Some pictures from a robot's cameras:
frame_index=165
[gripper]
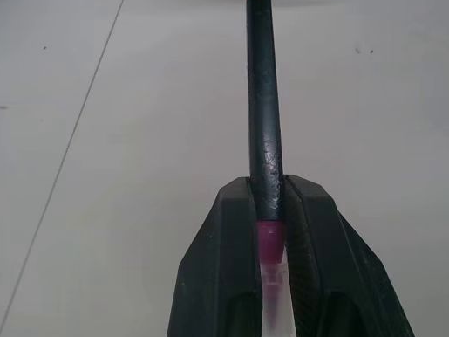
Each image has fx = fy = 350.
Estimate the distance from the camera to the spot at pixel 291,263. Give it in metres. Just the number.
0.083

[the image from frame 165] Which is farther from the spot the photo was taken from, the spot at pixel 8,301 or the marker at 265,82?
spot at pixel 8,301

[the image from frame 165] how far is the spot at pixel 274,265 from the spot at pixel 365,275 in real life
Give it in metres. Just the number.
0.034

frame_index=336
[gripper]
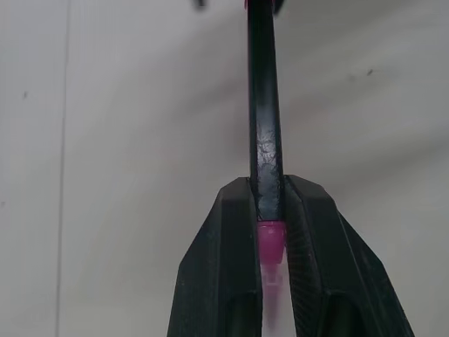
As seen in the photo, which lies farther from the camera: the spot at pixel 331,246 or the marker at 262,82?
marker at 262,82

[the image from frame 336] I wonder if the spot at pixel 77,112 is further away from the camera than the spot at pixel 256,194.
Yep.

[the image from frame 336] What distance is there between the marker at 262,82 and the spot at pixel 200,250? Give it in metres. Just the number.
0.056

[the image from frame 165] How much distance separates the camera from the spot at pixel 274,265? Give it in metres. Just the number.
0.093

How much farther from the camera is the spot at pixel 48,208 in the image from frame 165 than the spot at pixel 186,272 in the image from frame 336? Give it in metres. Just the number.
0.188

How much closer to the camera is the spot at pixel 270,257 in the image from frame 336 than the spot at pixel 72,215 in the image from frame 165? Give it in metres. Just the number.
0.152

